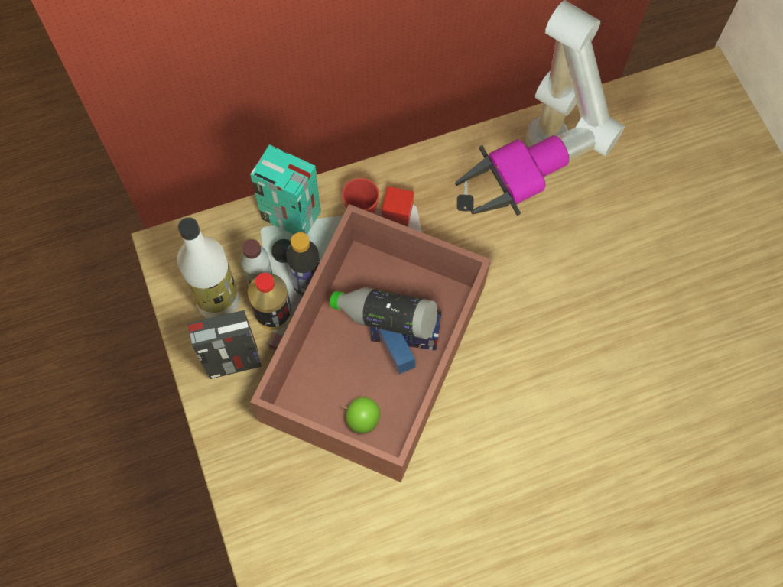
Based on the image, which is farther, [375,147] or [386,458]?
[375,147]

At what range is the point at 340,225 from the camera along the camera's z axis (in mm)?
1710

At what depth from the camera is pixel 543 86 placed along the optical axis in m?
1.742

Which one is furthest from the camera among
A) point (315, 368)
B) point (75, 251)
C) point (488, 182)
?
point (75, 251)

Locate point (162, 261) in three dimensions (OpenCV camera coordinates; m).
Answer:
(-0.410, -0.057, 1.813)

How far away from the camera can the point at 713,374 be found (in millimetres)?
1743

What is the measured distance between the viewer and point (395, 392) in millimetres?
1722

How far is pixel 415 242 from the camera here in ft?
5.664

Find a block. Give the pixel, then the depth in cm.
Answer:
(397, 350), 164.4 cm

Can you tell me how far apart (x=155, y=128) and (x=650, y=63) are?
147.6 cm

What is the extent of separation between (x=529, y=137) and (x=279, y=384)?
2.142ft

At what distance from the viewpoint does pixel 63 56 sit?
5.693ft

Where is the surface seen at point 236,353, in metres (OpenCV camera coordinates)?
(-0.252, 0.098, 1.650)

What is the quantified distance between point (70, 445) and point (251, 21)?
115.1 centimetres

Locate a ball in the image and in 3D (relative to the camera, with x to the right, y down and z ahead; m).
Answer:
[281, 250], at (-0.194, -0.076, 1.778)

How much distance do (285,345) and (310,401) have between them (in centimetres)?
13.6

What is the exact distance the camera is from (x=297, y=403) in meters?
1.714

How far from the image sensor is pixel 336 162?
7.881ft
